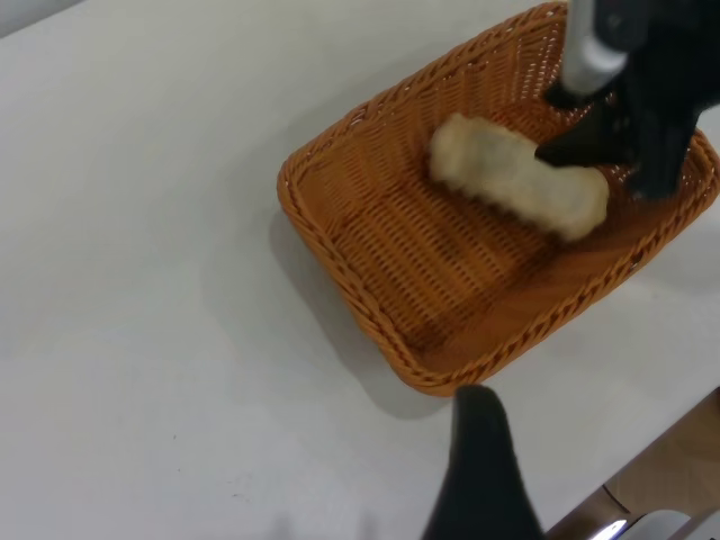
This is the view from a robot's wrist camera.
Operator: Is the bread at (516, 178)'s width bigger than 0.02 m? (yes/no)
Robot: yes
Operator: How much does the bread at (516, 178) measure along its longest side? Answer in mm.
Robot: Looks like 143 mm.
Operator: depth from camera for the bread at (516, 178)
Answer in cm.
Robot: Depth: 51.1 cm.
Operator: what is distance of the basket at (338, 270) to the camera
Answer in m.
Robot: Estimated at 0.430 m.
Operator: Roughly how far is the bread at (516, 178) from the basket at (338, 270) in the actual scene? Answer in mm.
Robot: Around 167 mm.
